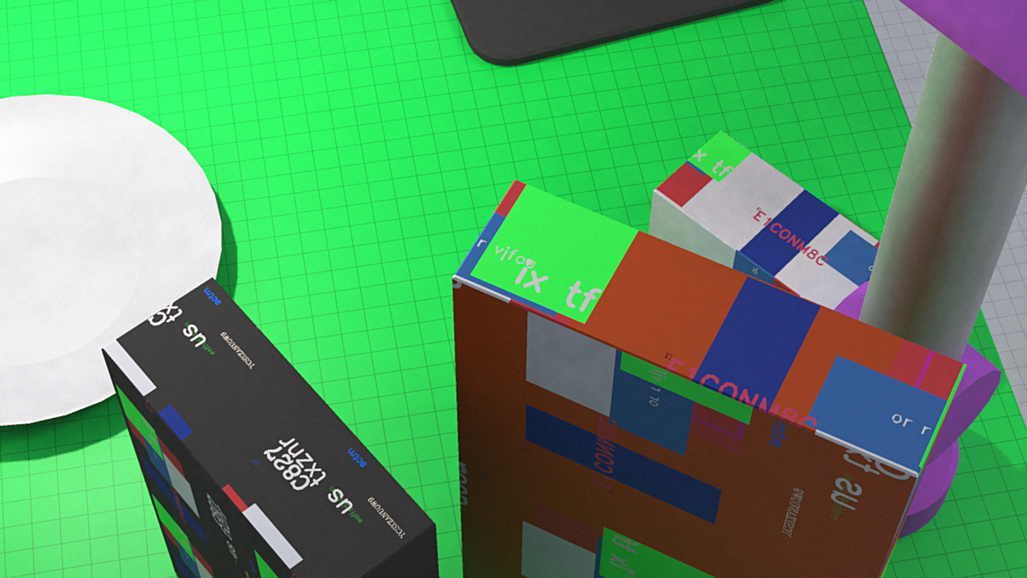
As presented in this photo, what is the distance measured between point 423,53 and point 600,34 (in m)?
0.11

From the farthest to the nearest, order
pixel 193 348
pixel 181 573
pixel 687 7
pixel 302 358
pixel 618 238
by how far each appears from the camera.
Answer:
pixel 687 7
pixel 302 358
pixel 181 573
pixel 193 348
pixel 618 238

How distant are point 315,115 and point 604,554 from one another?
16.16 inches

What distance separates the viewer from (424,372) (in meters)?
1.07

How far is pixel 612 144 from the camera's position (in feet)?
3.83

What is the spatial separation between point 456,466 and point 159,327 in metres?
0.26

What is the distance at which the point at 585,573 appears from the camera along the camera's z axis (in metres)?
0.91

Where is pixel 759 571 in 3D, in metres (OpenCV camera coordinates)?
(0.107, 0.122, 0.821)

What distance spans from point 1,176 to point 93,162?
56 mm

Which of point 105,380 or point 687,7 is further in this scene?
point 687,7

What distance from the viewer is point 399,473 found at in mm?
1039

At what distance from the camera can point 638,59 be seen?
120.4cm

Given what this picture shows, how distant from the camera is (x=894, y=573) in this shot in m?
1.01

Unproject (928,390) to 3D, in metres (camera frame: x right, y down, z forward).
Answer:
(0.158, 0.039, 0.724)

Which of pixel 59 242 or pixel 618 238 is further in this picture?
pixel 59 242

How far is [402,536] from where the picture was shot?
768 mm

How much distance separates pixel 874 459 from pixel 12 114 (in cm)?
64.7

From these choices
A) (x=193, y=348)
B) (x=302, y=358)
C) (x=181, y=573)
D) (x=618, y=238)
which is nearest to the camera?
(x=618, y=238)

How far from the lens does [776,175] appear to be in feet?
3.52

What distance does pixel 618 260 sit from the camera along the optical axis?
756 millimetres

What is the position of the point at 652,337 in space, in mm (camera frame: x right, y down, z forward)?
(54, 19, 736)

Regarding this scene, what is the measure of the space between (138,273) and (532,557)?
324 millimetres

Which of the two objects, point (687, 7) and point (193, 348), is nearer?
point (193, 348)
